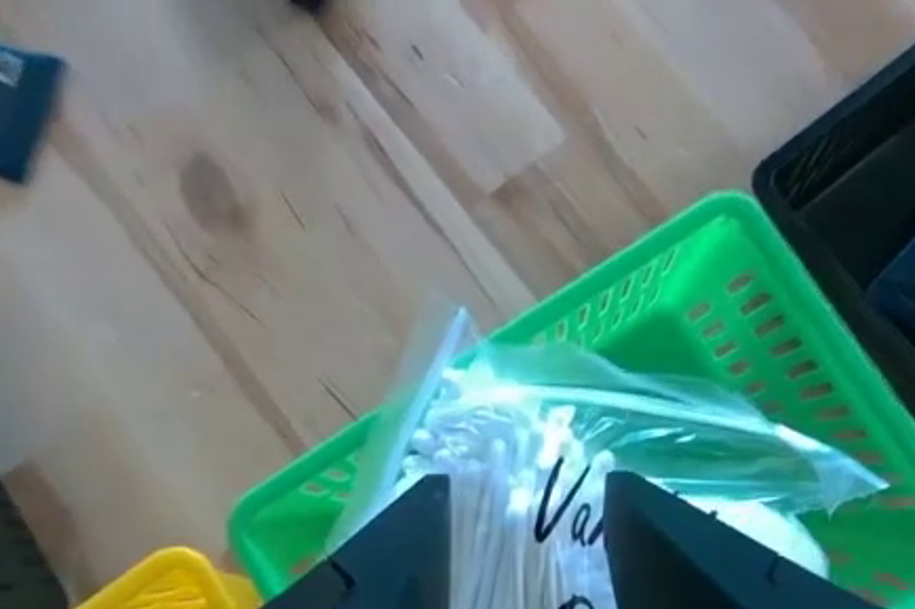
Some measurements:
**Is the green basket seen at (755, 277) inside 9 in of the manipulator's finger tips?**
Yes.

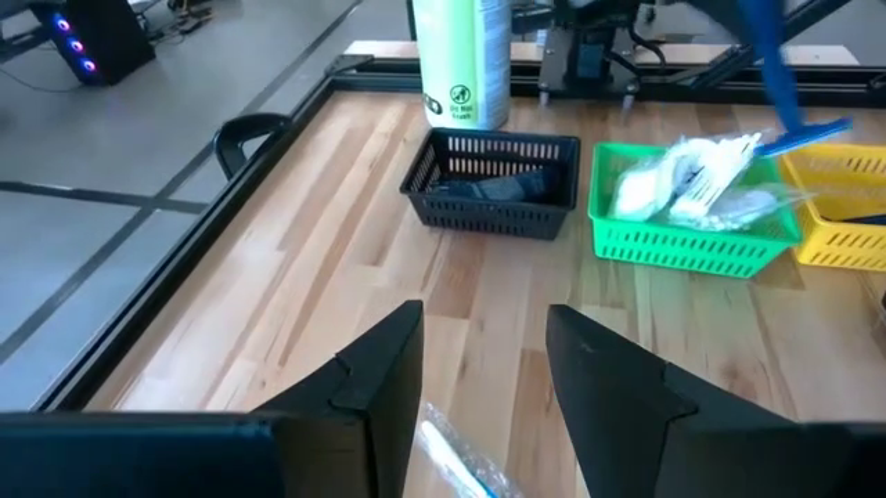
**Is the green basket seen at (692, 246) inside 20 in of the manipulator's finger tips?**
Yes.

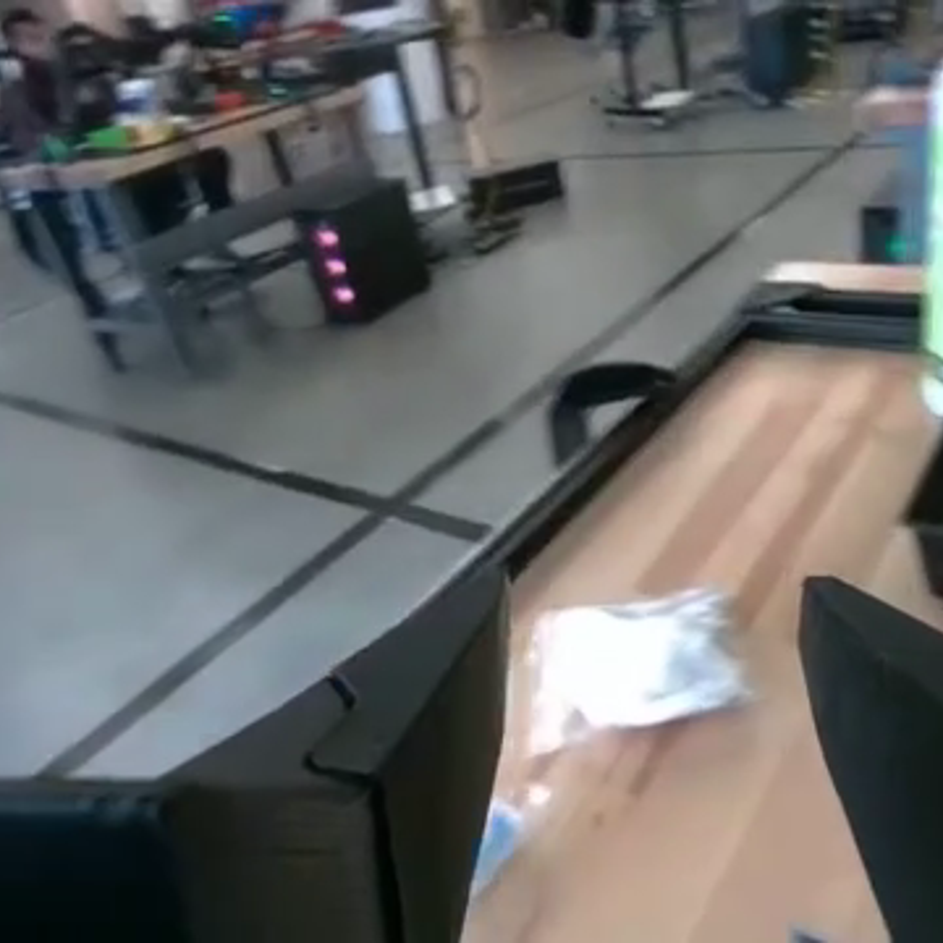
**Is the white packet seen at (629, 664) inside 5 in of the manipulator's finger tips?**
No.

